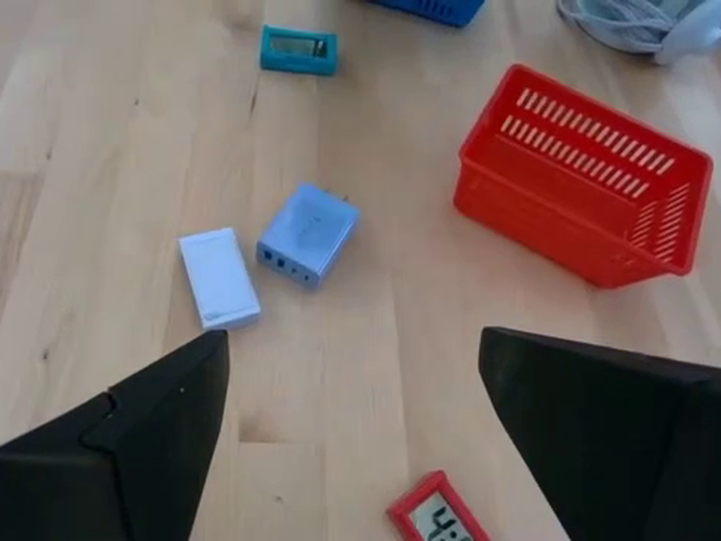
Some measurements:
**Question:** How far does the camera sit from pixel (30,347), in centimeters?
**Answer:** Roughly 26.0 centimeters

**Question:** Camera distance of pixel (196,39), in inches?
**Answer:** Roughly 15.6 inches

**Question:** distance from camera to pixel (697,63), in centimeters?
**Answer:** Roughly 51.0 centimeters

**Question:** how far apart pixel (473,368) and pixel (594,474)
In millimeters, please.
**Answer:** Roughly 240 millimeters

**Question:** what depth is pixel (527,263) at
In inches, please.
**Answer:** Roughly 14.1 inches

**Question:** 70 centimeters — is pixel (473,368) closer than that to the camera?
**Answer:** Yes

